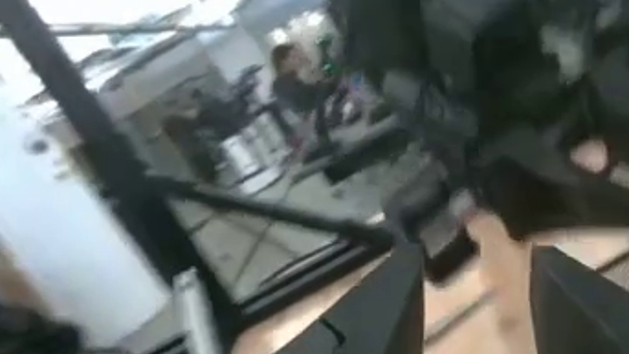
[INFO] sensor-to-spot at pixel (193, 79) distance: 4.09 metres.
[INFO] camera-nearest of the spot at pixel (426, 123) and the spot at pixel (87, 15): The spot at pixel (426, 123).
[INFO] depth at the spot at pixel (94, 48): 4.02 metres.
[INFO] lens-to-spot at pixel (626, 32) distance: 0.28 metres.
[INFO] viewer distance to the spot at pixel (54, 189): 4.46 metres.
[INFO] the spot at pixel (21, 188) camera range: 4.37 metres.
